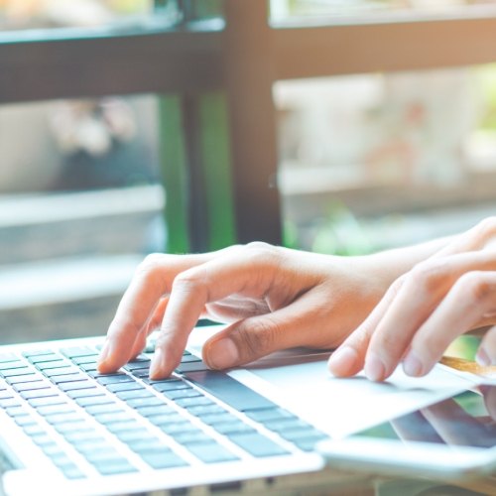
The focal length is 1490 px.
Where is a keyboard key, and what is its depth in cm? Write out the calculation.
Pixel: (257, 444)
Edge pixels: (229, 436), (288, 453)
Apparent size = sqrt((288 - 229)^2 + (453 - 436)^2) = 61 px
True size ≈ 2.3 cm
Distance from the camera = focal length * true size / apparent size = 1490 * 2.3 / 61 = 56.2 cm
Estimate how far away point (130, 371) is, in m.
0.682
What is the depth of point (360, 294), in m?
0.743
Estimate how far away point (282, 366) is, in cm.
68.0
